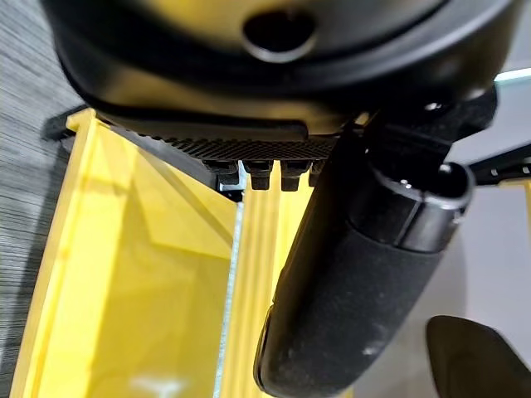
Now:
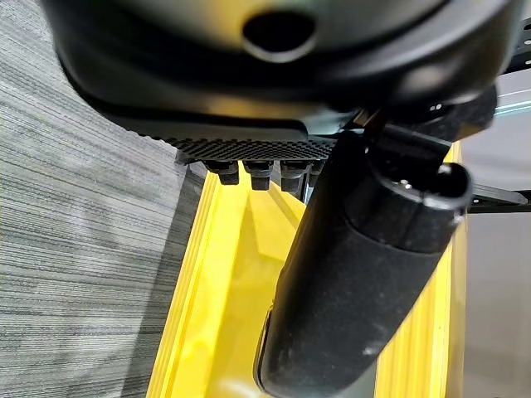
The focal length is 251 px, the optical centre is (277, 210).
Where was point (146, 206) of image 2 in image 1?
[1, 192]
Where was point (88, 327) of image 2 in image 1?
out of view
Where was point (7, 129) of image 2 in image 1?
out of view
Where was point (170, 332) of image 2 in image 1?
[30, 339]
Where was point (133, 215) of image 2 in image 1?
out of view
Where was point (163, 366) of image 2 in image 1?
[23, 377]
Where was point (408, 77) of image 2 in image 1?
on the gripper
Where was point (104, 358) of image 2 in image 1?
out of view
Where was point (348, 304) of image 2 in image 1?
on the gripper
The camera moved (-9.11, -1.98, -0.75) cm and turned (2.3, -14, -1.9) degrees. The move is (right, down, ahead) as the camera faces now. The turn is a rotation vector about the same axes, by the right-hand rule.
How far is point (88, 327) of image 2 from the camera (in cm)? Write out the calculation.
Same point in image 1: out of view, so can't triangulate
Estimated depth ≈ 51.2 cm
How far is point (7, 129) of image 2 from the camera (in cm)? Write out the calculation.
Same point in image 1: out of view, so can't triangulate
Estimated depth ≈ 41.9 cm
